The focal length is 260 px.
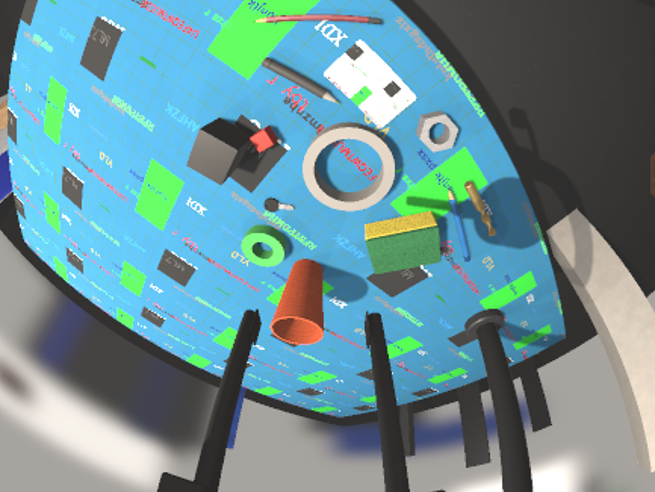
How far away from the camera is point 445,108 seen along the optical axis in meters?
0.235

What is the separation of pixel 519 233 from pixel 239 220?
0.424m

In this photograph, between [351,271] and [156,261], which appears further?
[156,261]

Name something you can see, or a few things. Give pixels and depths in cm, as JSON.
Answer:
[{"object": "nut", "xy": [443, 138], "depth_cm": 24.8}, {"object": "sponge", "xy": [403, 242], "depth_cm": 31.0}, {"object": "cube", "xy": [263, 138], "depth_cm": 25.8}, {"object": "card", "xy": [369, 84], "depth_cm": 22.9}, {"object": "marker", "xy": [298, 79], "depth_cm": 22.2}, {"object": "key", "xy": [274, 205], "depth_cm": 33.2}]

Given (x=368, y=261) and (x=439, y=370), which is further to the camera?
(x=439, y=370)

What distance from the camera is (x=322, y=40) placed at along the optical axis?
0.663ft

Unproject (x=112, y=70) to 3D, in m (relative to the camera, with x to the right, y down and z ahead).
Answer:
(-0.287, -0.235, 0.205)

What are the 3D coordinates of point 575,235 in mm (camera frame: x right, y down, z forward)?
(1521, -76, 1081)

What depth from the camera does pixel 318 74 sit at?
0.746 ft

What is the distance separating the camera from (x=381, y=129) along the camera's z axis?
0.855 ft

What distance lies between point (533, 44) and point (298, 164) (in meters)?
1.310

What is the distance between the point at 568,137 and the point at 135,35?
1717 mm

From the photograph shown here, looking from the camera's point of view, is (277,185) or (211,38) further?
(277,185)

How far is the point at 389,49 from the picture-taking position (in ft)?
0.664

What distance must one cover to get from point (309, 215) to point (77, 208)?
495mm

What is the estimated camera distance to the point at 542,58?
681 mm

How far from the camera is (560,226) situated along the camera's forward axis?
120.3cm

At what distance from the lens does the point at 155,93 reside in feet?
0.772
